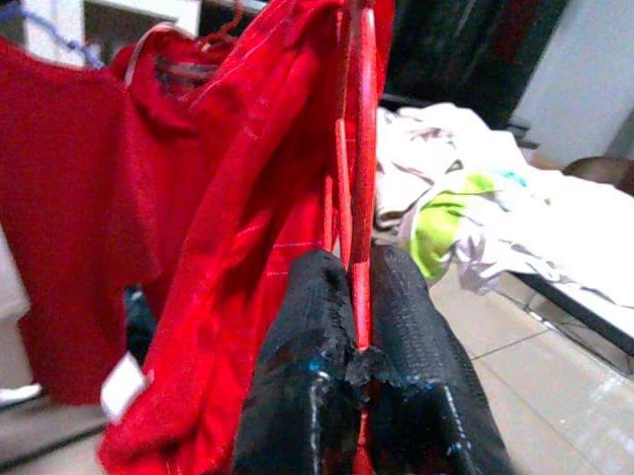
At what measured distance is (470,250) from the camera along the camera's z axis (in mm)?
534

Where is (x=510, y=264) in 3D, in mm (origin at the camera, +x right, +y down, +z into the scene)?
(244, 34, 504)

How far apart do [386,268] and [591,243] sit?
0.535 meters

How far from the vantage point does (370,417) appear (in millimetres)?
63

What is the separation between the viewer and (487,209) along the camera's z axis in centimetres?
57.2

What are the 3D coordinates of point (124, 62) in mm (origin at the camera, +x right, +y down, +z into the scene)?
(-328, -300, 680)

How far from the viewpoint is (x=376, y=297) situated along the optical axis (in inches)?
2.93

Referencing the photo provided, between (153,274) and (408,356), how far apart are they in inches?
25.15

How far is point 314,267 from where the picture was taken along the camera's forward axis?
78 millimetres

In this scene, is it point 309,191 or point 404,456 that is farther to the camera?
point 309,191

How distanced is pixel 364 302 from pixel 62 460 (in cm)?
99.3

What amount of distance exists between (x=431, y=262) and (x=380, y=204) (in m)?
0.120

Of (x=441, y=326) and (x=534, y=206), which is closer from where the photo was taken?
(x=441, y=326)

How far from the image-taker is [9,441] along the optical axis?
813 mm

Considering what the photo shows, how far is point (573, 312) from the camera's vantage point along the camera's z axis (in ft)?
1.506

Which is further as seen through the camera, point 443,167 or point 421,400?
point 443,167

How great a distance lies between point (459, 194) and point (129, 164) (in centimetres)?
47.8

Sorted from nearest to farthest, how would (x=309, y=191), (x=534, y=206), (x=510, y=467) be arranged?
(x=510, y=467) < (x=309, y=191) < (x=534, y=206)

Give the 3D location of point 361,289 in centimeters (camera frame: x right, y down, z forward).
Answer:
(0.8, 1.0, 7.7)

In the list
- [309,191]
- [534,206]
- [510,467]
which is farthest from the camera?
[534,206]

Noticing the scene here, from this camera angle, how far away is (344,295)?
7.2cm

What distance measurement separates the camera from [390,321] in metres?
0.068

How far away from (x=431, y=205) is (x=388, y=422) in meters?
0.554
